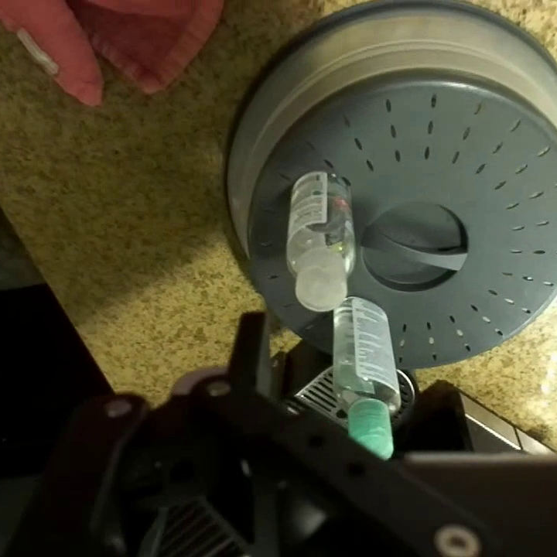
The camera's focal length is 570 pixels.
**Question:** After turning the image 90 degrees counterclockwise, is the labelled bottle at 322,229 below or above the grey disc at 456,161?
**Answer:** Below

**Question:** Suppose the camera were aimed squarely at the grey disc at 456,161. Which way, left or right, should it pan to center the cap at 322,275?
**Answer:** Left

